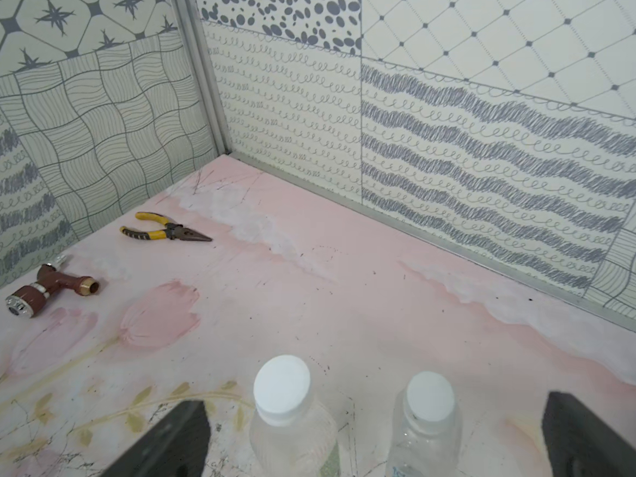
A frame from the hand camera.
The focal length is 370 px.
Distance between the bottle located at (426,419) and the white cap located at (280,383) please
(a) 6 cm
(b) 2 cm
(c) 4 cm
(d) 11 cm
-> (d)
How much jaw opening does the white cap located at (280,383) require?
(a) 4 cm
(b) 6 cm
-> (a)
